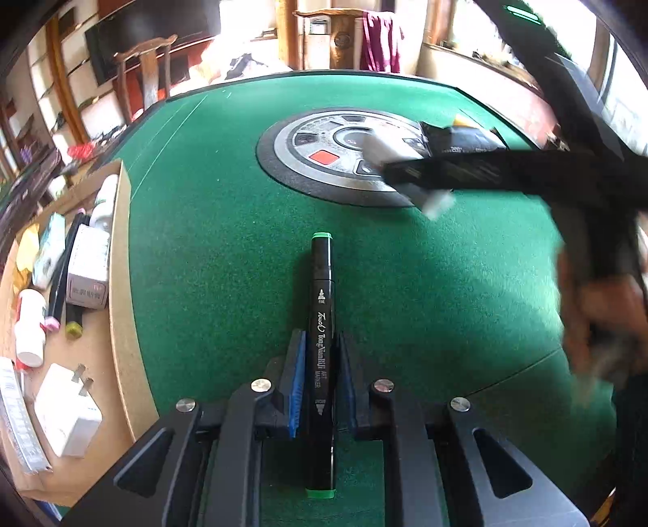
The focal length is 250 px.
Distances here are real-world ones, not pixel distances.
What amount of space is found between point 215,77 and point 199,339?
7.450 feet

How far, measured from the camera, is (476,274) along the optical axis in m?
0.155

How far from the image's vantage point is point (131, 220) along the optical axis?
0.611 ft

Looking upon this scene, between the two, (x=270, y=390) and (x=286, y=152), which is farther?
(x=286, y=152)

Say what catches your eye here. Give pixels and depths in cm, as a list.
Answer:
- box (120,292): 11.7 cm
- black marker pen (322,324): 11.8 cm

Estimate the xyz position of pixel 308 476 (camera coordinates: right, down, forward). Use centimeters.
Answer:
(-0.7, 9.6, 8.9)

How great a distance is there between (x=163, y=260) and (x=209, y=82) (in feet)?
7.149

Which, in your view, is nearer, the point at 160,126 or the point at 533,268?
the point at 533,268

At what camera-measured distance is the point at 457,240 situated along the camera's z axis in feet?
0.564

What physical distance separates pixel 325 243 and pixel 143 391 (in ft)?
0.445

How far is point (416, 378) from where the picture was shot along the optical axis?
0.119 metres

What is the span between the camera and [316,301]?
12.5cm

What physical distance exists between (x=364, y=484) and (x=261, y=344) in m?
0.093

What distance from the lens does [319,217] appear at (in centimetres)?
18.1

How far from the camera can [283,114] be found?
0.300 metres

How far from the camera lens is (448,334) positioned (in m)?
0.132

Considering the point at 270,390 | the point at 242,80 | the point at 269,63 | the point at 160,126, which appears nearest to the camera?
the point at 270,390

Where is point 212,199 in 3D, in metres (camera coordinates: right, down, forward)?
(-0.097, -0.064, 0.196)
